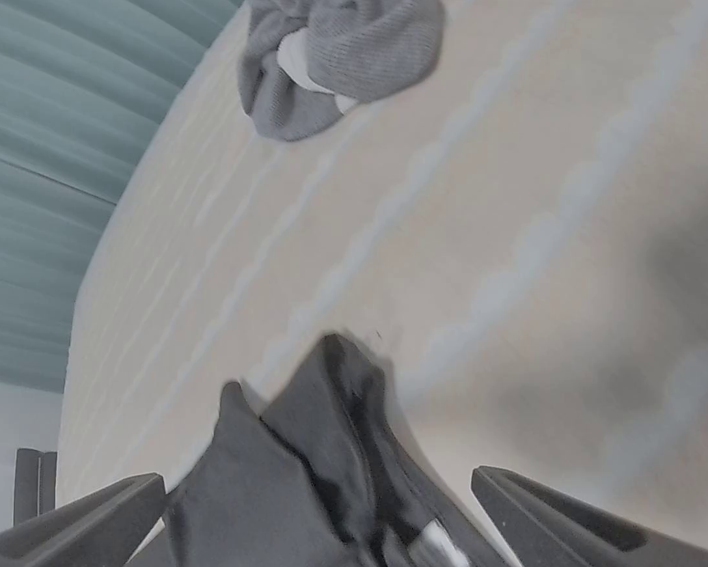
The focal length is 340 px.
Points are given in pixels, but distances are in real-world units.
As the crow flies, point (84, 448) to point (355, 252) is 69.8 cm.
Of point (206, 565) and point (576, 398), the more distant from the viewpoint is point (206, 565).
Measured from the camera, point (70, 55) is 85.5 cm away.
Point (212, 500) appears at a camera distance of 19.4 cm.
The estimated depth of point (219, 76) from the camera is 58.6 cm.
